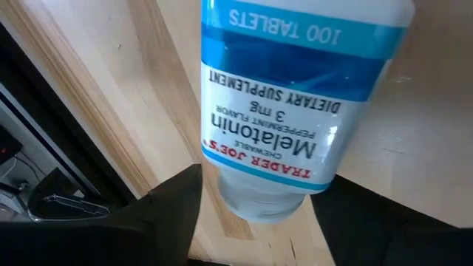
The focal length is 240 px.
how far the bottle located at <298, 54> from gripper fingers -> Approximately 6.6 cm
